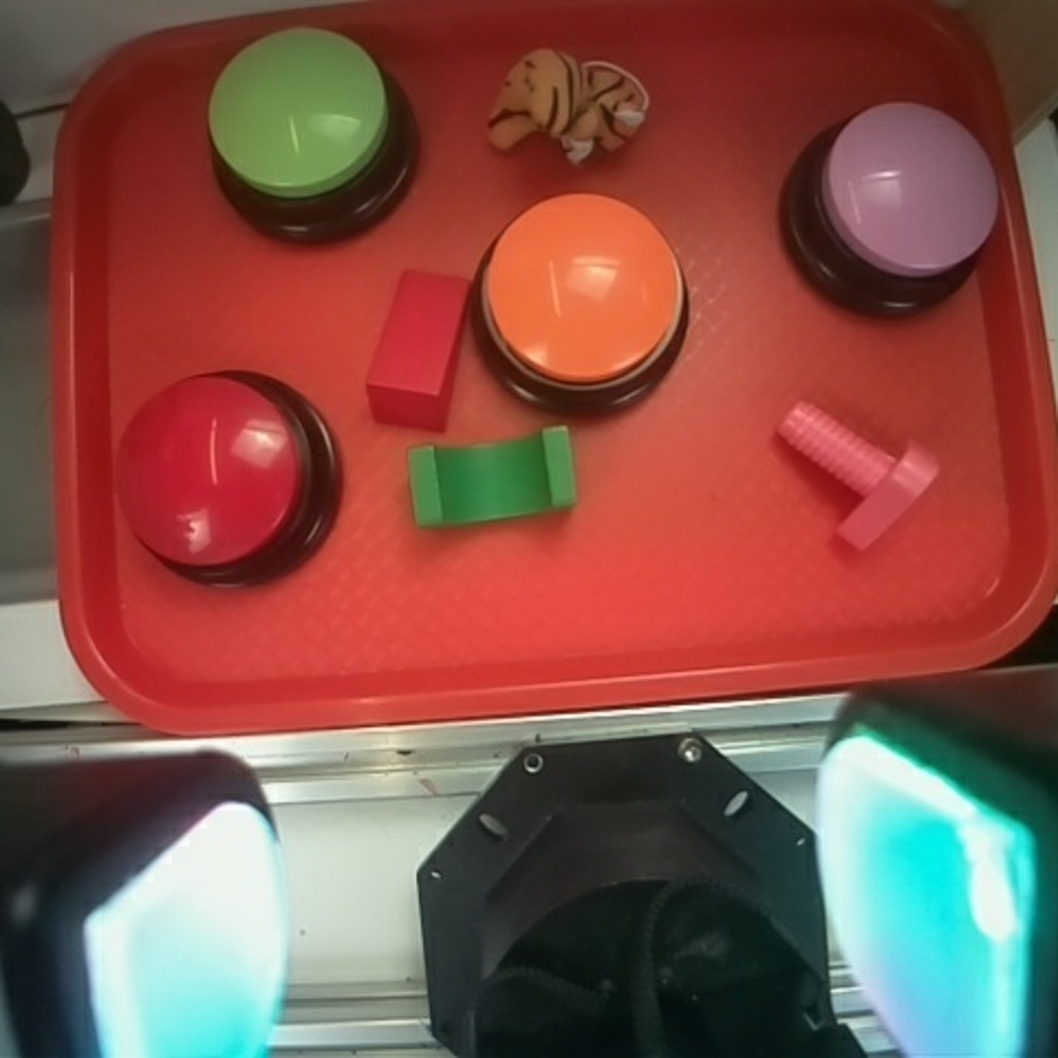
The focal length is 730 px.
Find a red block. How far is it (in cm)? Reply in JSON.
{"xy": [419, 347], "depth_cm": 28.9}
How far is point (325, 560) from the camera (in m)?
0.30
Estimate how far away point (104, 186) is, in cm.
30.5
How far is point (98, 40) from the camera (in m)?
0.30
